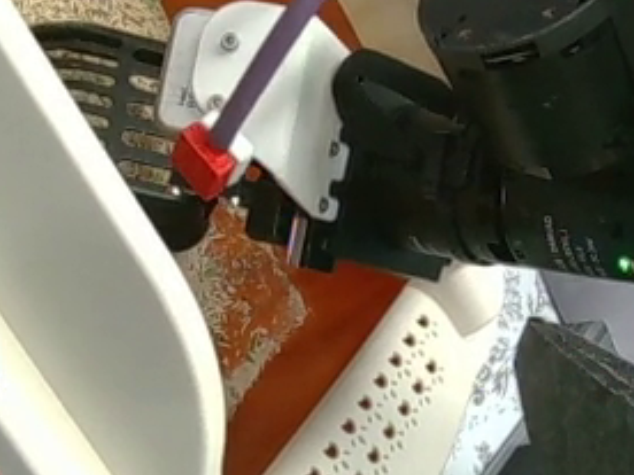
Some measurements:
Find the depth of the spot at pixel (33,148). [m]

0.233m

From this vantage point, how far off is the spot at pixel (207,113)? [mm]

274mm

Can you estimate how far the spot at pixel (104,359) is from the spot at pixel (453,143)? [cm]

13.6cm

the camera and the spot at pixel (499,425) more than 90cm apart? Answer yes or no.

No

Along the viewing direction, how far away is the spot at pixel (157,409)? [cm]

26.3cm

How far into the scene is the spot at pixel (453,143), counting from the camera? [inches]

12.1in

